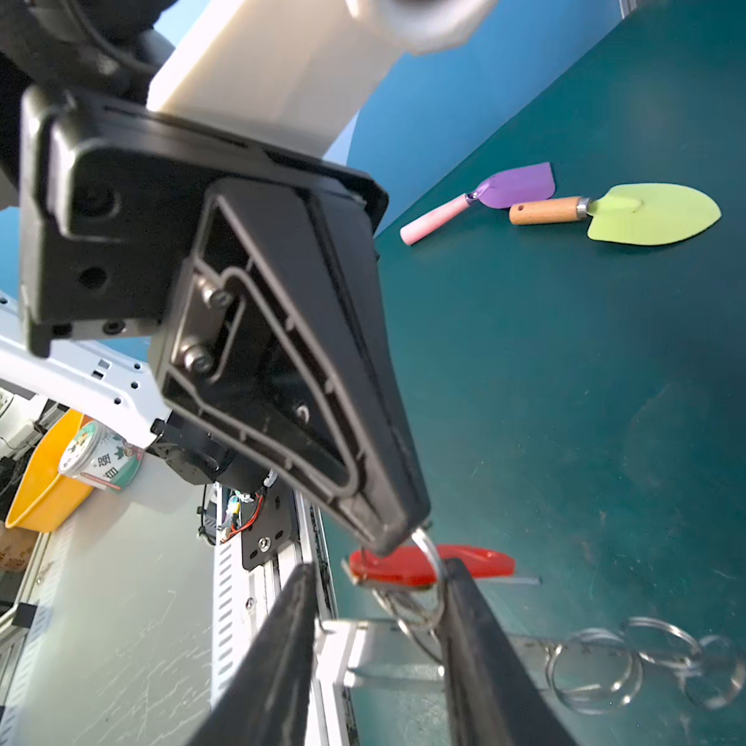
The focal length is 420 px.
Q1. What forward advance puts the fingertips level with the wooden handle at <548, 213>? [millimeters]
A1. Approximately 392 mm.

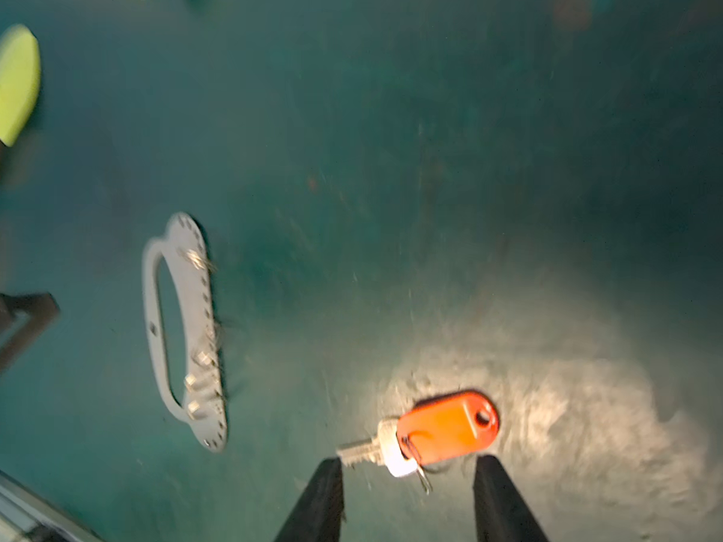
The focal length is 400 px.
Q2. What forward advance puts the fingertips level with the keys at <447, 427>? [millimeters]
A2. Approximately 64 mm.

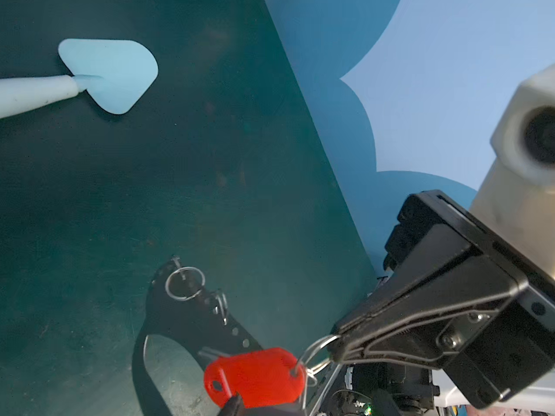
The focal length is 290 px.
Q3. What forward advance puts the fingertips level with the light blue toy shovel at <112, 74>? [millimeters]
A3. Approximately 284 mm.

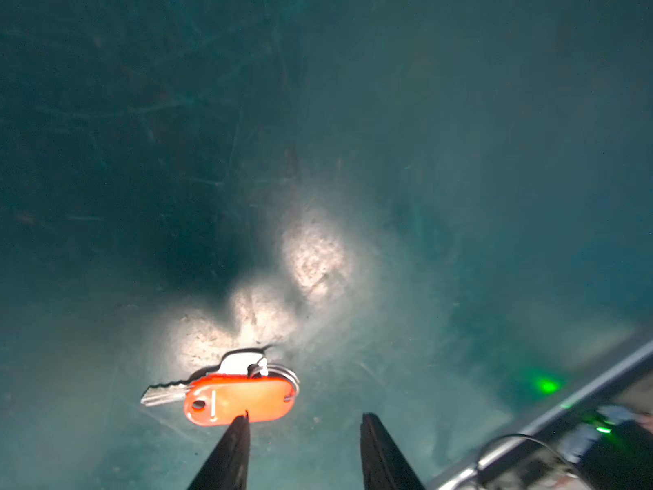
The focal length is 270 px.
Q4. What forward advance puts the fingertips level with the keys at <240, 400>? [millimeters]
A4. Approximately 26 mm.

